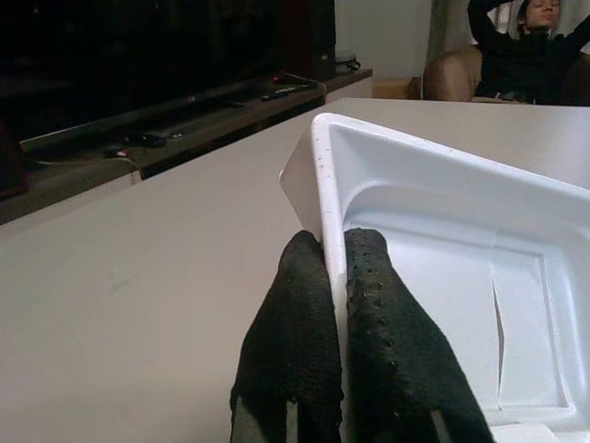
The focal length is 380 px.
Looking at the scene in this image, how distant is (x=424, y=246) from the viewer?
0.138 meters

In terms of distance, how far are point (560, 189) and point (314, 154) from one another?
0.097 m

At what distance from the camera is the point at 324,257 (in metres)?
0.078

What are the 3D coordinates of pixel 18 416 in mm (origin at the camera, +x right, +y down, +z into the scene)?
(-156, 110, 213)

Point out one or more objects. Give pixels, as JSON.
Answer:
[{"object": "person", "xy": [525, 47]}]

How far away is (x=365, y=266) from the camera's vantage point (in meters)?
0.073

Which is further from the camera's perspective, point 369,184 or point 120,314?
point 120,314

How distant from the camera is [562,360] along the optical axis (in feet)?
0.475

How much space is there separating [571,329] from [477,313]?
44 mm

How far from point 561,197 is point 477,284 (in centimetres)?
4.3

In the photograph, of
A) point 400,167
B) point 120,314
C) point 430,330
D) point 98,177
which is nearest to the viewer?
point 430,330

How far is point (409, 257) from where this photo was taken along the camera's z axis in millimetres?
135

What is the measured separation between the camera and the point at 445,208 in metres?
0.130

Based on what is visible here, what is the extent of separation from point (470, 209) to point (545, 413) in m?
0.077

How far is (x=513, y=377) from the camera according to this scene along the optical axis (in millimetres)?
135

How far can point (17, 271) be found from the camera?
352 millimetres

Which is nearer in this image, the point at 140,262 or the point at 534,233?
the point at 534,233

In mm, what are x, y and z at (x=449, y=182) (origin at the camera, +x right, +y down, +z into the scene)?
(48, -12, 119)
